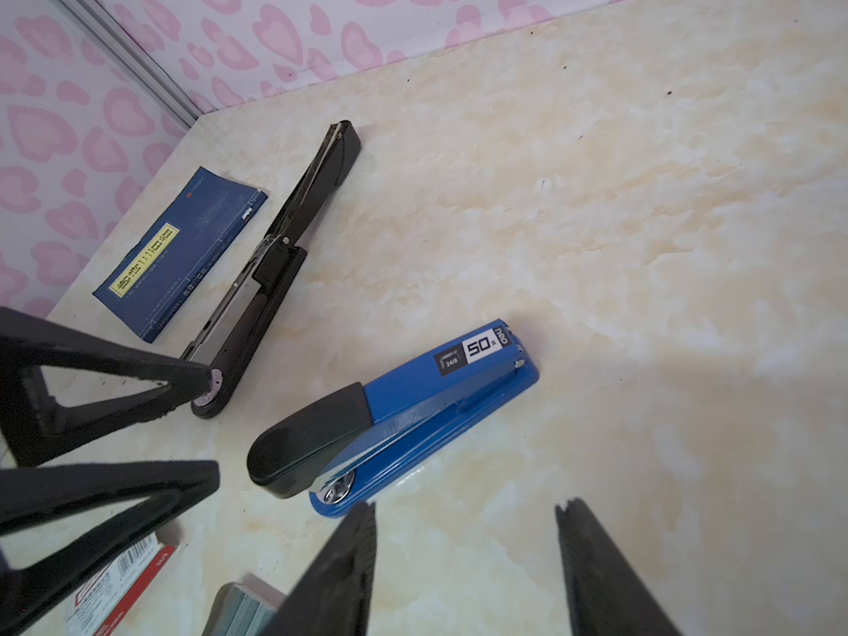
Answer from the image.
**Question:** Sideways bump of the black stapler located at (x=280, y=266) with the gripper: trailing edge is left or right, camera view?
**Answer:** right

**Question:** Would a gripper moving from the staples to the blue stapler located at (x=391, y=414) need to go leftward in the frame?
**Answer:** no

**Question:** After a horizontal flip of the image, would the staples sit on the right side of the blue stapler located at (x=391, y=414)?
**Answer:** yes

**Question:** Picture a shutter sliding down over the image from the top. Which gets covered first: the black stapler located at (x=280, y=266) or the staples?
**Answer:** the black stapler

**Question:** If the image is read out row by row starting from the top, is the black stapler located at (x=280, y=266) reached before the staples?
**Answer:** yes

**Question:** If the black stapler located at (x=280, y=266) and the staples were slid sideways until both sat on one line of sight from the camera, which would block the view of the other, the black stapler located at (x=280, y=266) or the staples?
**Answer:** the staples

